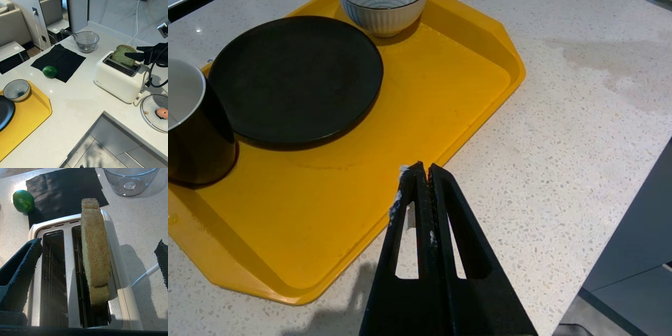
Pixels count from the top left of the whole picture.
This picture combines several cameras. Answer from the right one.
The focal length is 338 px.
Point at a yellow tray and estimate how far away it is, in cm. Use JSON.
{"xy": [313, 228], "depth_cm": 31.6}
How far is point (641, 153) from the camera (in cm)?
36.5
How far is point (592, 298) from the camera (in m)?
1.045
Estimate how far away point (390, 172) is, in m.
0.346
